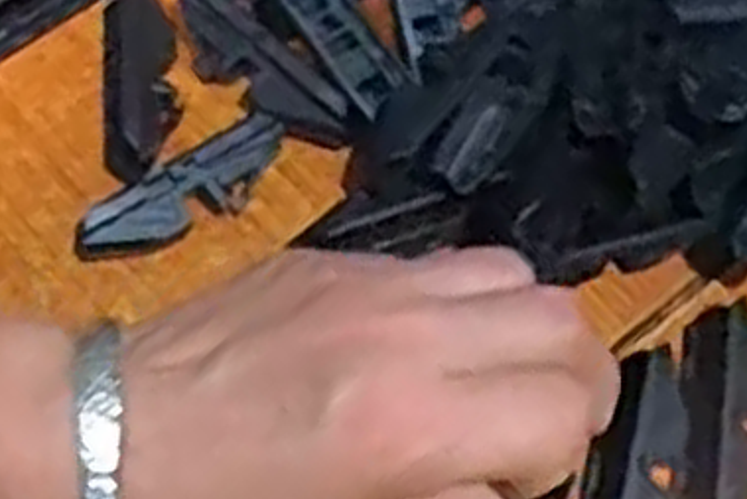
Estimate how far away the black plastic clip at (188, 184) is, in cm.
43.4
